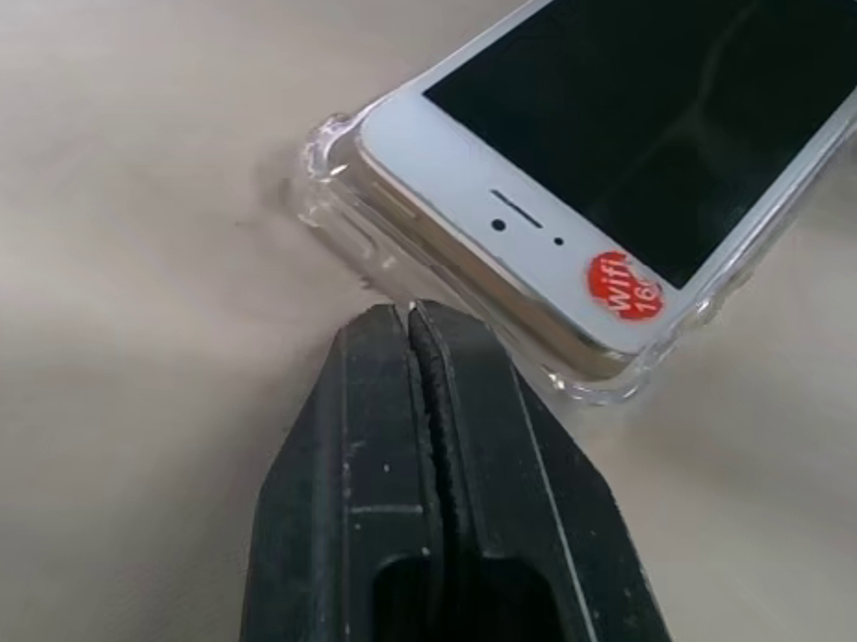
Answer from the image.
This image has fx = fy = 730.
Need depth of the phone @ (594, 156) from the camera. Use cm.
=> 12.0 cm
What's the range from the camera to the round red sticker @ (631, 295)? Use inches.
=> 4.1 in
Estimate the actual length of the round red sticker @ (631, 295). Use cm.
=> 1.2 cm
